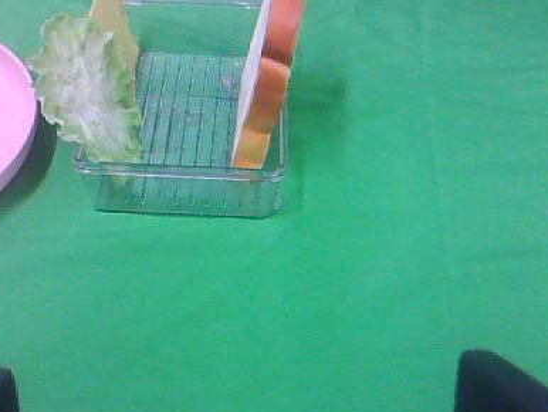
Determine whether the yellow cheese square @ (x=110, y=4) is positioned farther from the camera than the spot at (x=243, y=372).
yes
What is the distance between the yellow cheese square @ (x=110, y=4) and the spot at (x=207, y=202), measured point to point, in m?
0.169 m
Distance of the spot at (x=506, y=402) from the lens, in m?
0.102 m
Depth comparison between the spot at (x=226, y=387) and the spot at (x=178, y=91): which is farther?
the spot at (x=178, y=91)
Is the spot at (x=12, y=232) more distant from the camera than 0.82 m?
no
depth from camera for the spot at (x=207, y=202)
Answer in m.
0.457 m
what depth is the spot at (x=155, y=166) at
Answer in m.
0.433 m
